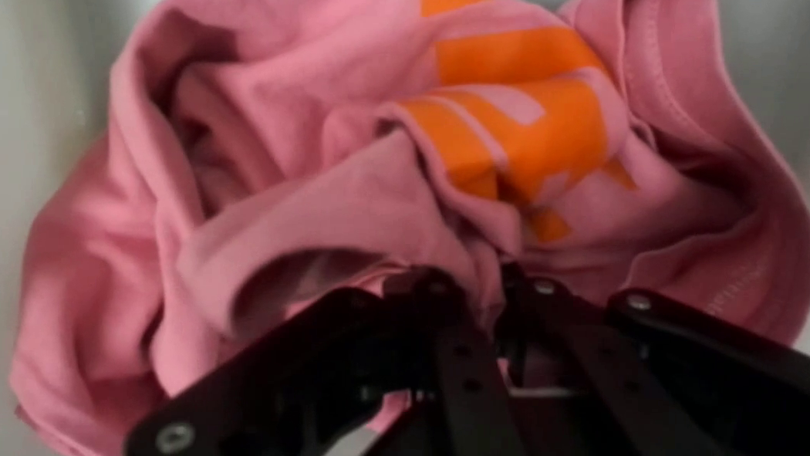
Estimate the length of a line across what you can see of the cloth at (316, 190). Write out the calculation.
Actual size: about 19.4 cm
Opposite edges: (28, 241), (749, 115)
Size in the image = sqrt((749 - 28)^2 + (241 - 115)^2) = 732 px
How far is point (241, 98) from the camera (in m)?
0.148
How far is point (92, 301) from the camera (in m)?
0.167
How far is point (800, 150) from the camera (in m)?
0.150
